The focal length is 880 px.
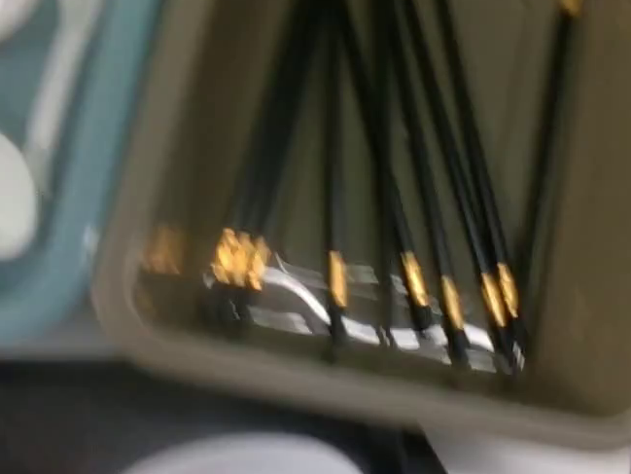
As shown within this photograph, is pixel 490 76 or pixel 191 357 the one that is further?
pixel 490 76

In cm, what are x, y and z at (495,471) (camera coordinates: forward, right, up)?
(39.9, 8.2, -10.7)

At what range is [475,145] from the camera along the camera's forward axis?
0.430m

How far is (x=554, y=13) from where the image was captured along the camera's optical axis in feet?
1.483

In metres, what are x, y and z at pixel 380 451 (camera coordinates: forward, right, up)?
(0.395, 0.029, -0.096)

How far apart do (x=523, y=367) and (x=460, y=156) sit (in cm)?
10.7

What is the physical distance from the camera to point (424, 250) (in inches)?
16.49

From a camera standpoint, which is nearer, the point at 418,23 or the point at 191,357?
the point at 191,357

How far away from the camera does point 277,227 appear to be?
416mm

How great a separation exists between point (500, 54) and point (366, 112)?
0.078 meters

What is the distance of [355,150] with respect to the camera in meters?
0.427

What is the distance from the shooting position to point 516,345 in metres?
0.411

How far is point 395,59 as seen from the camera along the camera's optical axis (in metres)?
0.439

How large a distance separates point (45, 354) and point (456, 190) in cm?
20.2

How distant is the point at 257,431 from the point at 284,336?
4.4cm

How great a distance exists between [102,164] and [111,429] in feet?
0.416

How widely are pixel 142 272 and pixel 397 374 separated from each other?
135 mm

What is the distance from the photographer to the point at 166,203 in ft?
1.107

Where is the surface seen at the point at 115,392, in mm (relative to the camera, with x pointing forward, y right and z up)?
(390, -87, -68)

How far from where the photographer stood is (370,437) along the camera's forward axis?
1.297 ft
